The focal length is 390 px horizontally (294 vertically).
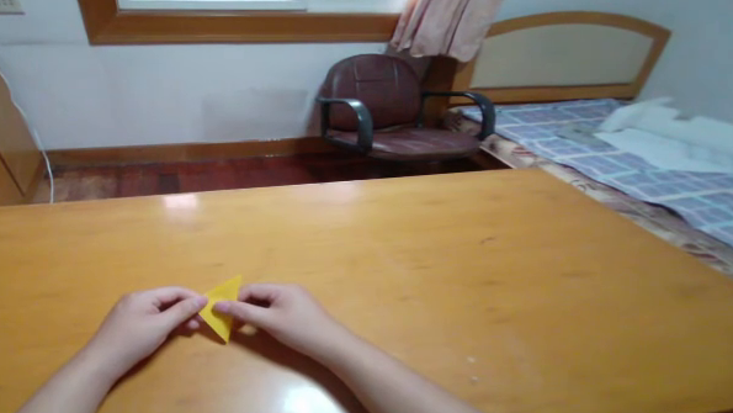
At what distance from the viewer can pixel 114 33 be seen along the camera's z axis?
1.27 meters

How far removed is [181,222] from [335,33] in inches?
60.55

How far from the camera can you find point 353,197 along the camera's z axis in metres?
0.70

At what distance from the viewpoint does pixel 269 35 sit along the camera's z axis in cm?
158.3

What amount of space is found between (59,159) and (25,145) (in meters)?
0.24

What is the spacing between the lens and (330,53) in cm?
173.6

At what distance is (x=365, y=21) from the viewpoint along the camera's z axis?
1686 millimetres

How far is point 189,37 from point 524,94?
1595 millimetres

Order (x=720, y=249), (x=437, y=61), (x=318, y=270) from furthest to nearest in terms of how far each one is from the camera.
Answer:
(x=437, y=61) → (x=720, y=249) → (x=318, y=270)

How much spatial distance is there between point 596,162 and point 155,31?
1780 millimetres

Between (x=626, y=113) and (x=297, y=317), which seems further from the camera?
(x=626, y=113)

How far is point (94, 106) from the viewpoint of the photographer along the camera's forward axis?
1.46 metres

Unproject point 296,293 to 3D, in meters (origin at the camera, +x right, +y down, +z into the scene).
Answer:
(-0.069, 0.117, 0.389)

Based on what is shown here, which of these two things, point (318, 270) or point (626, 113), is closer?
point (318, 270)

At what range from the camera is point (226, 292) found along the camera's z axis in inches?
15.22

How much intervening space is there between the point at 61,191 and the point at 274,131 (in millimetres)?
1110

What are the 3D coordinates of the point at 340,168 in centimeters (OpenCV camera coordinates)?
(-14.1, -26.1, 206.1)

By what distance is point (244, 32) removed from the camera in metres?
1.53

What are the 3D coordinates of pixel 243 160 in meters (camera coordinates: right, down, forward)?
(-0.614, -0.313, 1.900)

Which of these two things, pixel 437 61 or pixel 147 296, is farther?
pixel 437 61

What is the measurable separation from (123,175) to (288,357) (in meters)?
1.72

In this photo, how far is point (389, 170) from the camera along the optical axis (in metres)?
2.15

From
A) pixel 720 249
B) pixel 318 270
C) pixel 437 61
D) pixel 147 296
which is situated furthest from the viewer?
pixel 437 61
